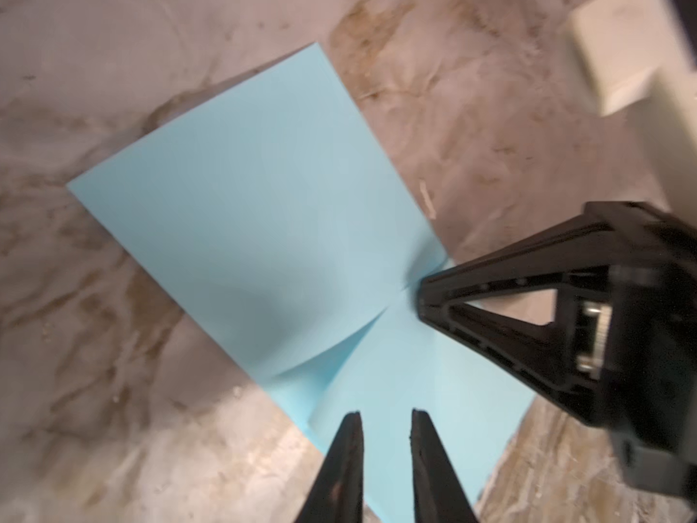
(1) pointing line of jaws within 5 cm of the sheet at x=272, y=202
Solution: Nope.
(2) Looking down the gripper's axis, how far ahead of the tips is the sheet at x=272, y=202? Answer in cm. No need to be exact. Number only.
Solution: 6
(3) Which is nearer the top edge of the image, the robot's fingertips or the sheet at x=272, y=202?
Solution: The sheet at x=272, y=202.
